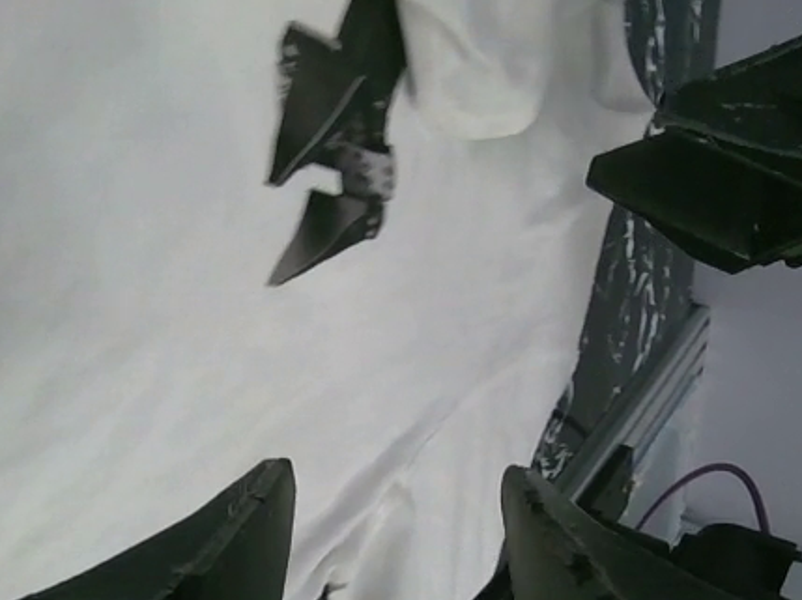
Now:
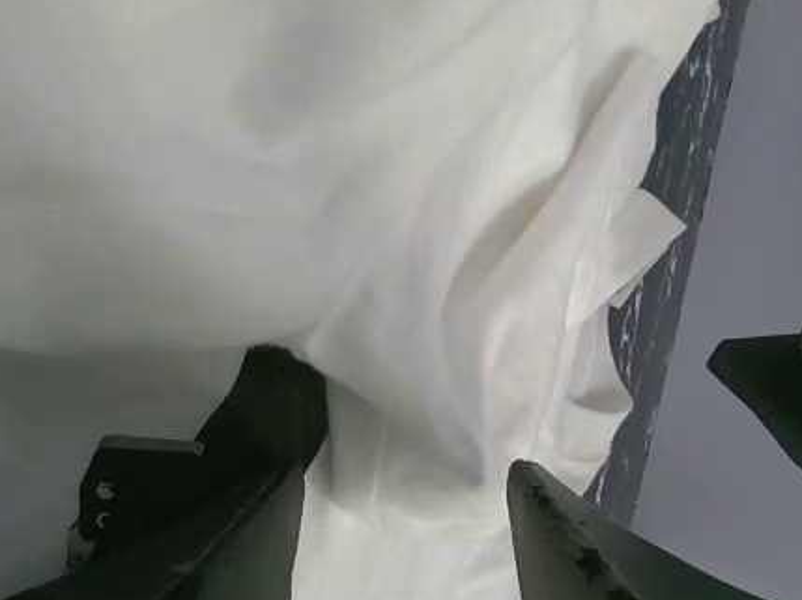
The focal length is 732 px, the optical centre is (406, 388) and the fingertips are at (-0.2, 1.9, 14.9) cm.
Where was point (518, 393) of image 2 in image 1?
[525, 31]
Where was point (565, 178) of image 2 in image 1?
out of view
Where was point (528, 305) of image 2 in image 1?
out of view
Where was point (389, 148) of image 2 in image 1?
out of view
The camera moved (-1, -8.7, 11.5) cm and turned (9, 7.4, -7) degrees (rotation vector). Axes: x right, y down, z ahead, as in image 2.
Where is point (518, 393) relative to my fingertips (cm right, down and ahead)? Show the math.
In image 1: (525, 31)
Lens distortion: small
With the camera's turn undone = (525, 31) rotated by (-9, -7.4, 7) degrees = (458, 178)
Parallax in y = 178 - 393 = -215 px
Pixels from centre = 178 - 388 = -210 px
Depth = (focal length × move down - pixels from centre × move ahead) / parallax = (732 × (-8.7) - (-210) × 11.5) / (-215) = (-6368.4 - (-2415)) / (-215) = -3953.4 / (-215) = 18.4 cm
Right of the camera = (x - centre x) × depth / focal length = (518 - 406) × 18.4 / 732 = 2.8 cm
Down from the camera = (y - centre y) × depth / focal length = (393 - 388) × 18.4 / 732 = 0.1 cm
From the fingertips = (right, down, depth) - fingertips = (2.8, 0.1, 18.4) - (-0.2, 1.9, 14.9) = (3.0, -1.8, 3.5) cm
Between the fingers? no
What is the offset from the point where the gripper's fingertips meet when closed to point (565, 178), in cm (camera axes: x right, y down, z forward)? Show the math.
In image 1: out of view, so can't triangulate
Depth by eye ≈ 19.4 cm
Right of the camera = (x - centre x) × depth / focal length = (565 - 406) × 19.4 / 732 = 4.2 cm
Down from the camera = (y - centre y) × depth / focal length = (178 - 388) × 19.4 / 732 = -5.6 cm
From the fingertips = (right, down, depth) - fingertips = (4.2, -5.6, 19.4) - (-0.2, 1.9, 14.9) = (4.4, -7.5, 4.5) cm
Between the fingers? no
